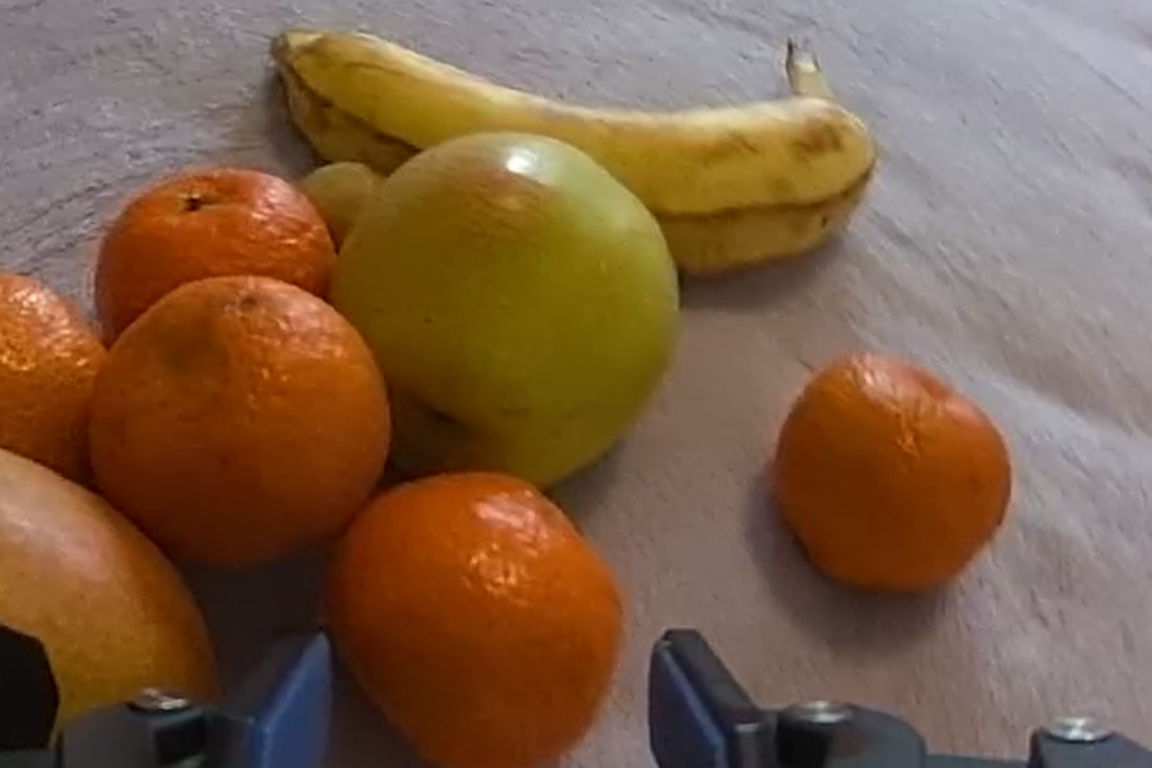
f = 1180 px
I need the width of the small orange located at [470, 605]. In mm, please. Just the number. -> 40
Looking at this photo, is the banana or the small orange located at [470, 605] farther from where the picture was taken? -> banana
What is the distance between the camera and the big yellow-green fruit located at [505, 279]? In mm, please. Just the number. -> 195
